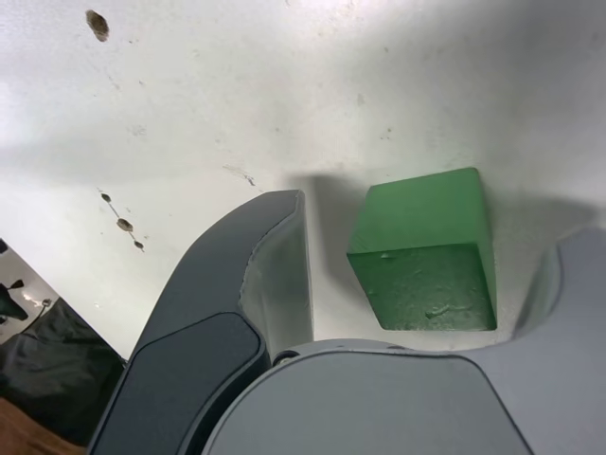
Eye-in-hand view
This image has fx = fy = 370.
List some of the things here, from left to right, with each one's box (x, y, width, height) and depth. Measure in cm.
1. black fabric: [0, 300, 123, 146], 67.1 cm
2. green cube: [348, 168, 148, 163], 10.9 cm

